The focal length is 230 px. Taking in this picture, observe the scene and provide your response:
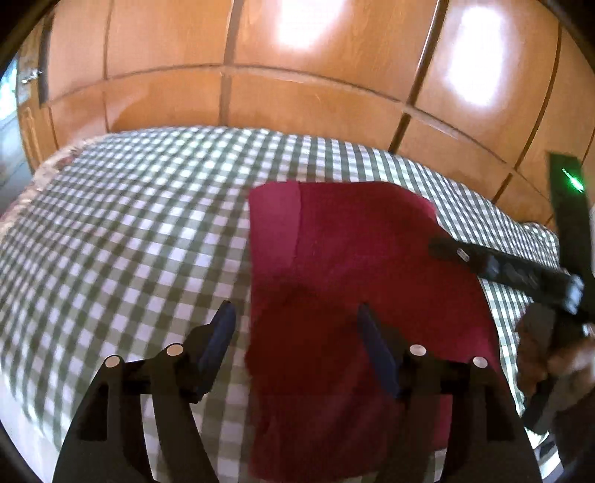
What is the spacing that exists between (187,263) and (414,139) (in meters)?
0.516

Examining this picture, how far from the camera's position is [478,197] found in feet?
1.398

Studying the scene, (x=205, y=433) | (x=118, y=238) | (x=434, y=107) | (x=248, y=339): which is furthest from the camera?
(x=434, y=107)

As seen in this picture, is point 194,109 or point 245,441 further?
point 194,109

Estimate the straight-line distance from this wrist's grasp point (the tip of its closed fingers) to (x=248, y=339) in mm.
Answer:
69

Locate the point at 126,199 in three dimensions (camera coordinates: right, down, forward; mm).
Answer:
(-240, -70, 248)

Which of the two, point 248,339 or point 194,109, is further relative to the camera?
point 194,109

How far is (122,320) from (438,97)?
0.644m

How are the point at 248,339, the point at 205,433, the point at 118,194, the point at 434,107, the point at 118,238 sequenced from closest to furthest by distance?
the point at 205,433, the point at 248,339, the point at 118,238, the point at 118,194, the point at 434,107

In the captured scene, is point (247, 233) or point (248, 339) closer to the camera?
point (248, 339)

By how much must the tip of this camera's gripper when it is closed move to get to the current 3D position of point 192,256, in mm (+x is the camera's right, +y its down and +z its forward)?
(-107, -27, 84)

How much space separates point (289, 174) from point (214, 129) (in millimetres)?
212

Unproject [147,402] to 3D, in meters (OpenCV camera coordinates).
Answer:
(-0.114, 0.116, 0.115)

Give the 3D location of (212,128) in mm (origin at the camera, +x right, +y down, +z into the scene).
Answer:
(-179, -255, 408)

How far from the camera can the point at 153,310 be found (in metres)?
0.169

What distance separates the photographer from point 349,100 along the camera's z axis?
0.398m

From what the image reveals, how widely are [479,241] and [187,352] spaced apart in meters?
0.471

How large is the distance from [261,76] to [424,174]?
41.6 cm

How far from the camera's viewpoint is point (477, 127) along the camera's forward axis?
367 millimetres

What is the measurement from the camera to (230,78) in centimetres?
37.4

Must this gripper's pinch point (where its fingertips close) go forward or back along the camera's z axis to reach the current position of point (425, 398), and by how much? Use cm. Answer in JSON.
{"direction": "back", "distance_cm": 8.2}

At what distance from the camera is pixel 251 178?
0.325 metres

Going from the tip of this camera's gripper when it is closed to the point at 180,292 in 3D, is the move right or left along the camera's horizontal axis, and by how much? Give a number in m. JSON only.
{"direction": "left", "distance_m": 0.106}

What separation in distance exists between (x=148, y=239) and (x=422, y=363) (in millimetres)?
266

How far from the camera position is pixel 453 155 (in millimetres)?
437

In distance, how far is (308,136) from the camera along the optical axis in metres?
0.442

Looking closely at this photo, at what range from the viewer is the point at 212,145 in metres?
0.364
